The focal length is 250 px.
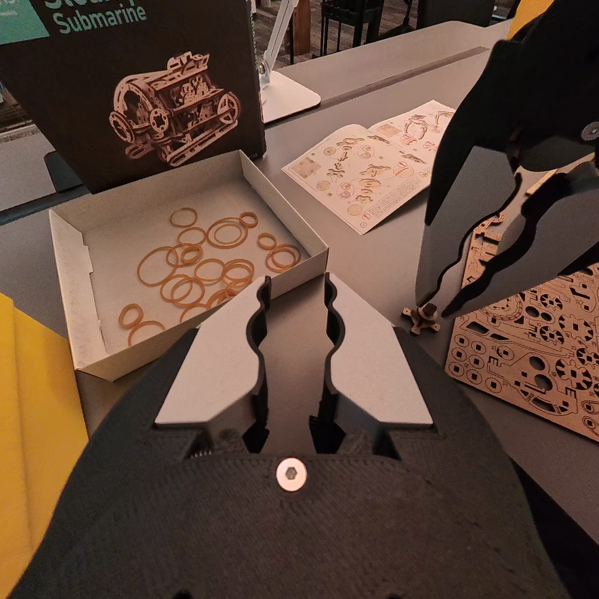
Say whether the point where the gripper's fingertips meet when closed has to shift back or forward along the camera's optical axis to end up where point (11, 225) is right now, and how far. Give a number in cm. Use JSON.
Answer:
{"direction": "forward", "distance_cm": 10.7}

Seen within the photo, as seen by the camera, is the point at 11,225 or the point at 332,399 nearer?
the point at 332,399

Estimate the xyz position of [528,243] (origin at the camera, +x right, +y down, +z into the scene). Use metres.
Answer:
(0.115, -0.028, 0.127)

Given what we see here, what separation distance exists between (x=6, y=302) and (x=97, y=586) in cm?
17.9

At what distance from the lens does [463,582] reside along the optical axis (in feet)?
0.125

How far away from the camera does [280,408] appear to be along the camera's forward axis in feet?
0.560

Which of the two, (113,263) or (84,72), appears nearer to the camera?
(84,72)

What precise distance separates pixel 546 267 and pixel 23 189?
0.484m

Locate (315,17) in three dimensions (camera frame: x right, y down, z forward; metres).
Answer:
(0.181, -3.187, 2.838)

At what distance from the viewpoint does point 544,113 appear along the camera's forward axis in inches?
3.74

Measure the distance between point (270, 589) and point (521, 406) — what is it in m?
0.204

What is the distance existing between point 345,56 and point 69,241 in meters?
0.602

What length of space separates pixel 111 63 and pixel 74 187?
17.0cm

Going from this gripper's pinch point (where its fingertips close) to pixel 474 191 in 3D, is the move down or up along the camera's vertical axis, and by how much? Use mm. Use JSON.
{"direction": "up", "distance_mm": 38}

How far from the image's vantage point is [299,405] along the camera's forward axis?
0.172 m

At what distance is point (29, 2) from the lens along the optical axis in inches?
5.88

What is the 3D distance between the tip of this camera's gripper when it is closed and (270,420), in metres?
0.098

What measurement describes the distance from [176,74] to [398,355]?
0.926ft

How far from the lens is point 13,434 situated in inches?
4.36

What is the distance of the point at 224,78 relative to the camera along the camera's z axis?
237 mm

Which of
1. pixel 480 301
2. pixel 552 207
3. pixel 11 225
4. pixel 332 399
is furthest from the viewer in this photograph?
pixel 11 225

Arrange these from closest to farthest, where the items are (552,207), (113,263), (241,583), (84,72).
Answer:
(241,583), (552,207), (84,72), (113,263)

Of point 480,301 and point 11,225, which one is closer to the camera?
point 480,301

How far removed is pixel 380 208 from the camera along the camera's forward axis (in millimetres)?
264

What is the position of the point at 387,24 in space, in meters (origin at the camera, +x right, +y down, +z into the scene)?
(0.924, -2.881, 2.636)

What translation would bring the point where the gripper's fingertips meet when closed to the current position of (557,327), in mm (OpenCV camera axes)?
(204, 36, 45)

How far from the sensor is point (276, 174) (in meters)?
0.307
